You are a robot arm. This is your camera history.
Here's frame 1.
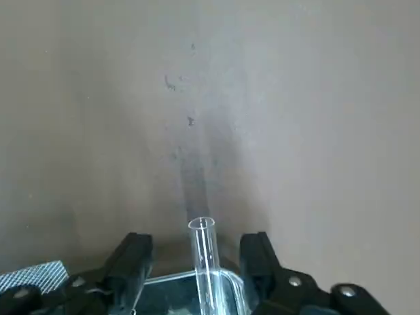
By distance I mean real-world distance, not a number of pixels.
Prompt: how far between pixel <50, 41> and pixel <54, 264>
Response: roughly 17.9cm

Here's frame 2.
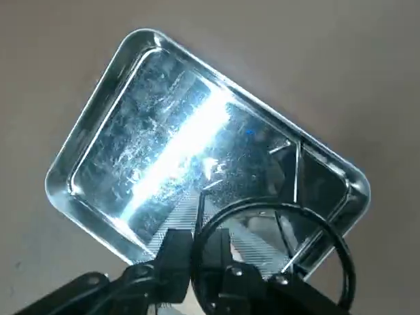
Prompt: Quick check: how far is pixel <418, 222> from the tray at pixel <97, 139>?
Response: Around 32.4cm.

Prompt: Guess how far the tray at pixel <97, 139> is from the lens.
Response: 28.0cm or so.

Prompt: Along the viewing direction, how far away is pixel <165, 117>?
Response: Roughly 26.5cm from the viewpoint.

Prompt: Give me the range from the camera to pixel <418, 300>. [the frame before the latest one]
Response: Roughly 21.8cm from the viewpoint.

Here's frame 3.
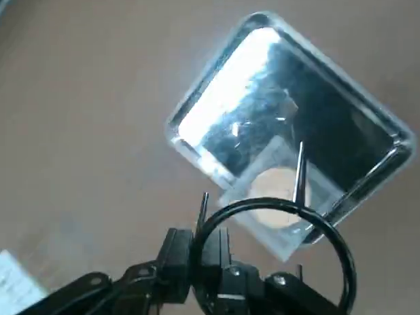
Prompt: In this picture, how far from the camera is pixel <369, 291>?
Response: I'd say 37.7cm.

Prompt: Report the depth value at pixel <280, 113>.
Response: Maybe 34.9cm.

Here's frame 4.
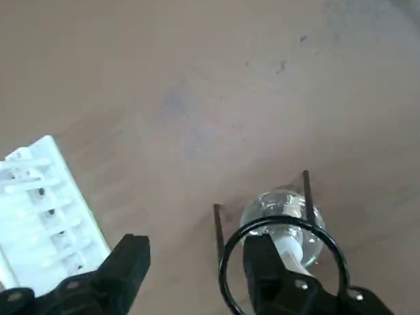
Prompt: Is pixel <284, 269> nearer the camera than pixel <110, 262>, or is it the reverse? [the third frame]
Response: Pixel <284, 269>, by the look of it.

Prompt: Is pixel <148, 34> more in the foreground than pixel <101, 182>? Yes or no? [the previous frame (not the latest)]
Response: Yes

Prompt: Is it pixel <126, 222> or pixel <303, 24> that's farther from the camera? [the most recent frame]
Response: Pixel <126, 222> is the farther one.

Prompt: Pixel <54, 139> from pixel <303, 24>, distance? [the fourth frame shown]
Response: Roughly 32.5cm in a straight line.

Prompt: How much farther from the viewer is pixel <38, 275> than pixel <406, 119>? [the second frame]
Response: Roughly 8.3cm farther from the camera.

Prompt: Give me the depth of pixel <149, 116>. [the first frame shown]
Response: It's 22.1cm away.

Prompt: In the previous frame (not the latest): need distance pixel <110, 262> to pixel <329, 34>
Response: Around 49.0cm, point to point.

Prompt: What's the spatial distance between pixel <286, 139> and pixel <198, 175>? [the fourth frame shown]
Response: Estimated: 10.6cm.

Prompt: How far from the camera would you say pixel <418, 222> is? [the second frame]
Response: I'd say 23.6cm.

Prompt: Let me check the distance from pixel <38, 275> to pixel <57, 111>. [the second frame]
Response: About 19.5cm, straight-line.

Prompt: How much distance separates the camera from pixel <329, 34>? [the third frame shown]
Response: I'd say 31.7cm.

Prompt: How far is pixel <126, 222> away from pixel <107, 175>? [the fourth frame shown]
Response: Straight line: 6.3cm.

